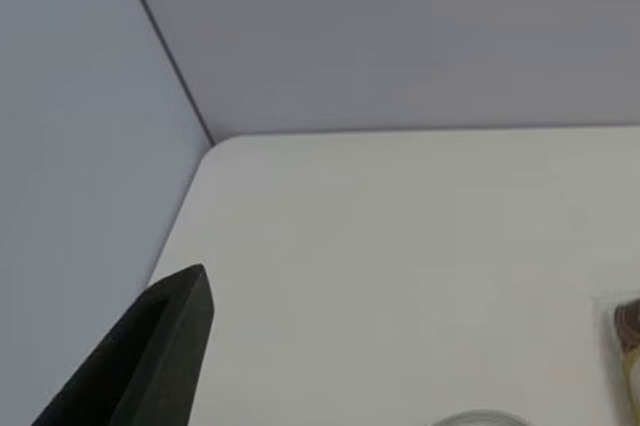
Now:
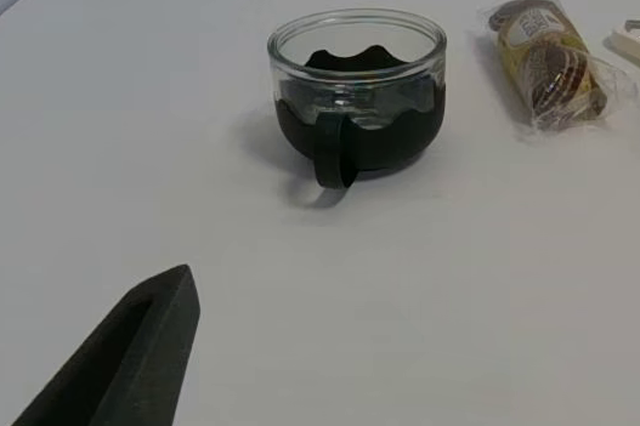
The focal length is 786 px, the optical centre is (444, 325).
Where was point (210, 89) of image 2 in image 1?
[346, 412]
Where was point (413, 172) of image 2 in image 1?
out of view
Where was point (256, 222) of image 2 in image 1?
out of view
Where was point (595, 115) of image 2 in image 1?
out of view
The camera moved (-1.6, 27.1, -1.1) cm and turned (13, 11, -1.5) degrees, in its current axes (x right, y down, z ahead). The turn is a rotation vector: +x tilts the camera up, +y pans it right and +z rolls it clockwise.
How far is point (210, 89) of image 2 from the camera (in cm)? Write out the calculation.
Same point in image 1: (346, 412)
Lens distortion: small
Without the rotation = (346, 412) rotated by (-13, -11, 1.5) degrees = (171, 605)
Shift in y = 605 - 89 = 516 px
Pixels from centre = 605 - 325 = 280 px
Depth = (focal length * move down - pixels from centre * move ahead) / shift = (786 * 27.1 - 280 * (-1.1)) / 516 = (21300.6 - (-308)) / 516 = 21608.6 / 516 = 41.9 cm
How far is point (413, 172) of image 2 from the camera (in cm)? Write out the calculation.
Same point in image 1: out of view, so can't triangulate
Depth by eye: about 35.3 cm
